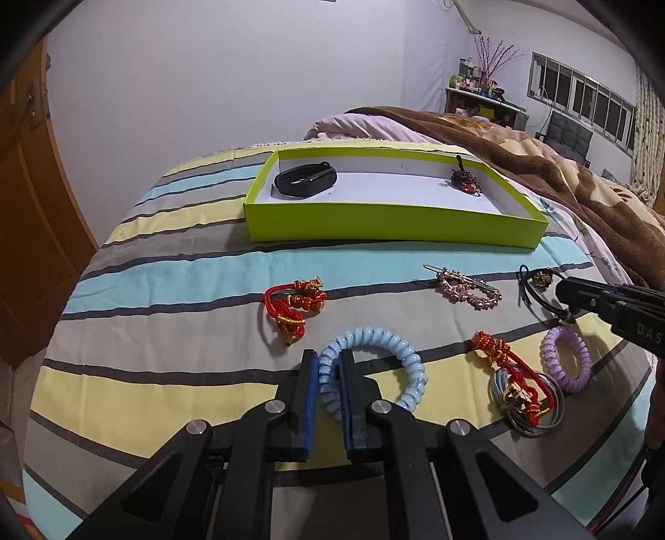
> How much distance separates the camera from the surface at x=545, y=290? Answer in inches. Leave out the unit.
6.4
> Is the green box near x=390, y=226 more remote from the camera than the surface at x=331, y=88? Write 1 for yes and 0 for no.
0
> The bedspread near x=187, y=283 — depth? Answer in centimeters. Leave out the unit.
16.8
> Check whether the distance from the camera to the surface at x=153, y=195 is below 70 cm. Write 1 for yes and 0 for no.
1
